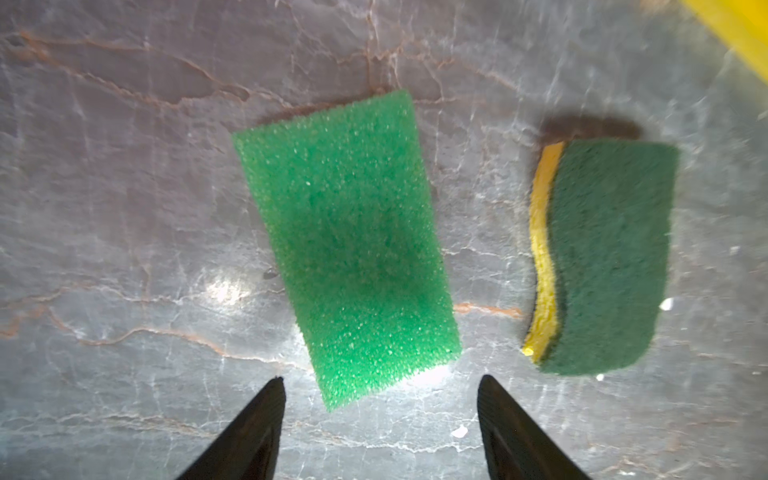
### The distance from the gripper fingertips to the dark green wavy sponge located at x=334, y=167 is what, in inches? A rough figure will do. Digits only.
3

